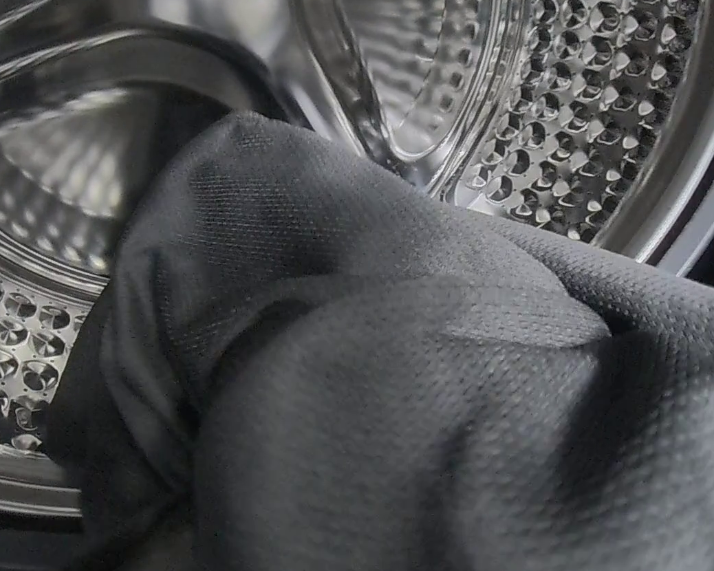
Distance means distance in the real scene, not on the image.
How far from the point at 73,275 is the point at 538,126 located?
407 mm

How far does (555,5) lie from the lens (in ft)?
0.742

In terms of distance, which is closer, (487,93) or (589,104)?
(589,104)

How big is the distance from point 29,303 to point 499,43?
450 mm

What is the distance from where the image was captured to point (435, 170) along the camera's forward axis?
34.2cm

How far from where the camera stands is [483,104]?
0.316 meters

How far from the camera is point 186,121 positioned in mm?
212

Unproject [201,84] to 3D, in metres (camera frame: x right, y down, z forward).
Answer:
(-0.096, -0.126, 0.195)

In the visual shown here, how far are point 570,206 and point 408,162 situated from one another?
148 mm

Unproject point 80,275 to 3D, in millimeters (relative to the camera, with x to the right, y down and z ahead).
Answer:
(-231, -11, 251)

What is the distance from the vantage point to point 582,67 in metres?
0.226

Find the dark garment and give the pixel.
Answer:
[455, 439]

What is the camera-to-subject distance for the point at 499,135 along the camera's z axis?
305 mm

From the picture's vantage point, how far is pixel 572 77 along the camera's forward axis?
0.773 feet

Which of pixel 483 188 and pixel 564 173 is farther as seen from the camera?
pixel 483 188

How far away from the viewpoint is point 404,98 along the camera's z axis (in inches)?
12.03

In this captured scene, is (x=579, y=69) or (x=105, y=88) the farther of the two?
(x=579, y=69)

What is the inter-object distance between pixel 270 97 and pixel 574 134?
22.7cm
